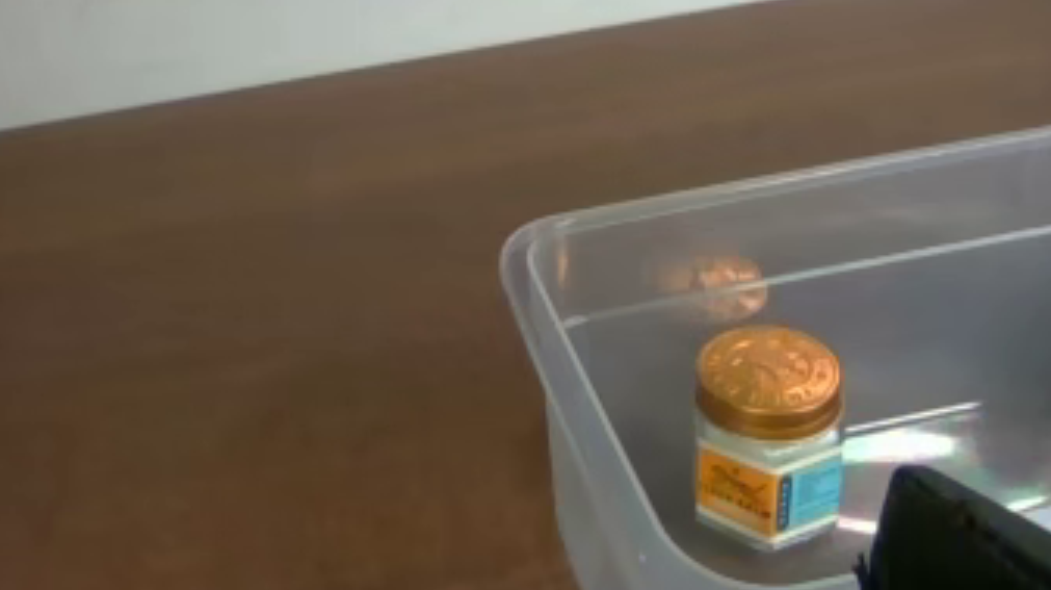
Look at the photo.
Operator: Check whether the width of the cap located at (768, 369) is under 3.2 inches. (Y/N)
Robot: Y
